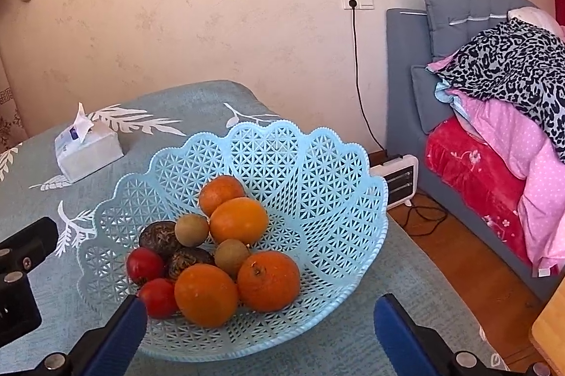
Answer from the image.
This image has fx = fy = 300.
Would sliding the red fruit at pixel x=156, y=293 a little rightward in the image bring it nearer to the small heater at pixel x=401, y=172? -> Yes
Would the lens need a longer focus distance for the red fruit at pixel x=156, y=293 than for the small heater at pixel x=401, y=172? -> No
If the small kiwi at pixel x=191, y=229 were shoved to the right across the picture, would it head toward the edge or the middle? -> The middle
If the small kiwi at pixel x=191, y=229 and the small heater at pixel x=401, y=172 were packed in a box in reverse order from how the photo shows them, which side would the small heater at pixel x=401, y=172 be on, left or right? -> Left
